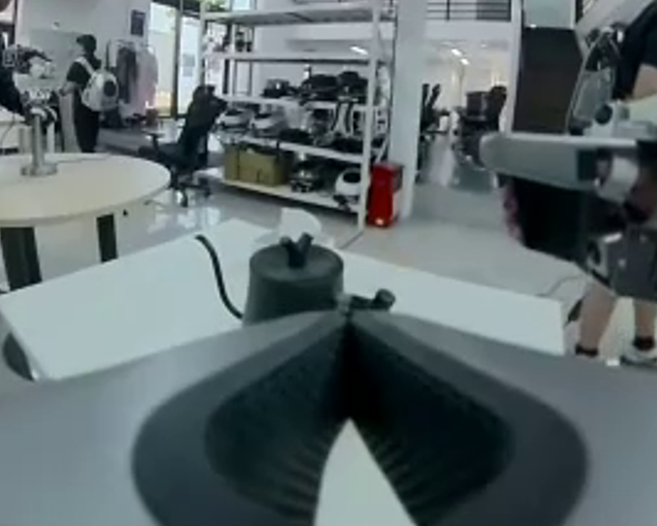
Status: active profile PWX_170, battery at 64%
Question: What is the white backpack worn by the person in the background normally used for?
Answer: It is normally used for carrying belongings on the back.

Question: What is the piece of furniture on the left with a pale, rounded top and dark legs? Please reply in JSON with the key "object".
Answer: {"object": "table"}

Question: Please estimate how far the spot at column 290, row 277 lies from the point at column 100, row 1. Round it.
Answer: Roughly 20 ft in a straight line.

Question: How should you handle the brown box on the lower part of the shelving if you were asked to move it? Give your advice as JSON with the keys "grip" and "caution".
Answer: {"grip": "hold it firmly from both sides and keep it level", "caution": "check its weight first and avoid knocking the items around it"}

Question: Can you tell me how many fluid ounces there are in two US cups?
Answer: There are 16 US fluid ounces in two US cups.

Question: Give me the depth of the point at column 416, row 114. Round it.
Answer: Around 10 ft.

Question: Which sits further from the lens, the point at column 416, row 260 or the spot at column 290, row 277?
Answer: The point at column 416, row 260, it's more distant.

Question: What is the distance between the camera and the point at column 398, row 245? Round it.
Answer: The depth is 9 ft.

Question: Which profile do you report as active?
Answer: The active profile is PWX_170.

